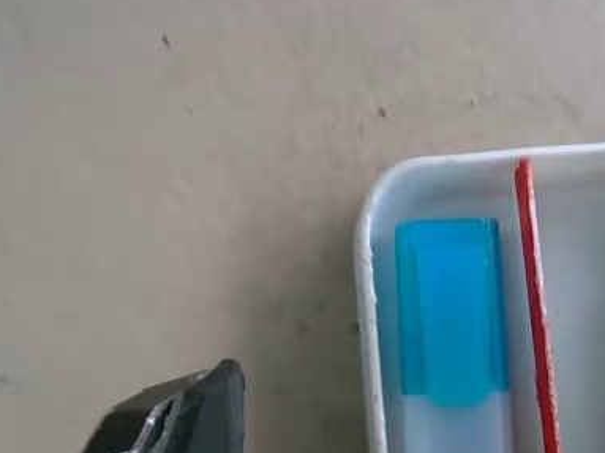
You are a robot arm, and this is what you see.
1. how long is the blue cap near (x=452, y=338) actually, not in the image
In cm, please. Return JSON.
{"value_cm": 3.9}
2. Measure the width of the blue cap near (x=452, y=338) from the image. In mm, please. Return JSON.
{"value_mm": 22}
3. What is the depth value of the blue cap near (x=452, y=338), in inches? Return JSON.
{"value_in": 5.1}
